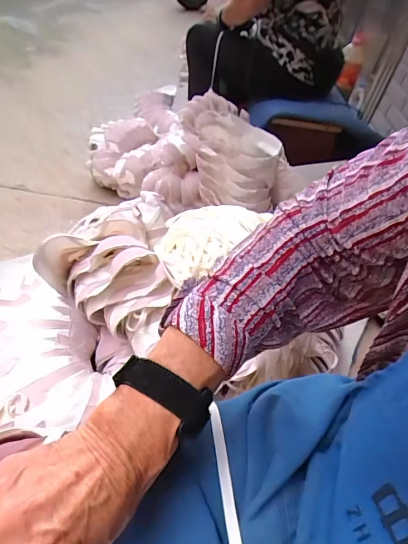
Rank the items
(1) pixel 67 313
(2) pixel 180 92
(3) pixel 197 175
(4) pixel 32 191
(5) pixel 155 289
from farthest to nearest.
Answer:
1. (2) pixel 180 92
2. (4) pixel 32 191
3. (3) pixel 197 175
4. (1) pixel 67 313
5. (5) pixel 155 289

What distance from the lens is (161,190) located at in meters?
1.139

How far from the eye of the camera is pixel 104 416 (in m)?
0.240

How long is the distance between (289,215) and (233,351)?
108 mm

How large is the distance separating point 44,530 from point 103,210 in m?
0.706

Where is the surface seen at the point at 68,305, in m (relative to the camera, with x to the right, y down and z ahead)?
(-0.248, 0.062, 0.726)

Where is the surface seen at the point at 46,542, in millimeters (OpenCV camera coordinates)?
(-76, 130, 190)

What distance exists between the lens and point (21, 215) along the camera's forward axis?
1.197 meters

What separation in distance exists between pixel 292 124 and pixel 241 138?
40.9cm

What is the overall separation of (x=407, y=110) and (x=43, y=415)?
5.524ft

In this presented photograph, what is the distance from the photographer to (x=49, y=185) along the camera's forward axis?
1349 millimetres

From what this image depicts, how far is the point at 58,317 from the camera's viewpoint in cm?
70.7

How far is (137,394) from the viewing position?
0.248 m

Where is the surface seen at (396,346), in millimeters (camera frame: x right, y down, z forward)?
(136, 53, 280)

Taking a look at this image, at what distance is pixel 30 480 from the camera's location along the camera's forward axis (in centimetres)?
21.0

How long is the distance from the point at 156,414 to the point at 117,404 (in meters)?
0.026

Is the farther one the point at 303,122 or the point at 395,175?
the point at 303,122

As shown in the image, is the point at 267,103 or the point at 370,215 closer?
the point at 370,215

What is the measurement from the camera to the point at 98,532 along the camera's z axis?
0.691 feet

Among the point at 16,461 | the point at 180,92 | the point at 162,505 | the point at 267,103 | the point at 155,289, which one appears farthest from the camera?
the point at 180,92

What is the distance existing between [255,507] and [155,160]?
1.156 m

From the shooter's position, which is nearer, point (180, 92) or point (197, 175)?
point (197, 175)

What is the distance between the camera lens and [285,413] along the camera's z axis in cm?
32.5
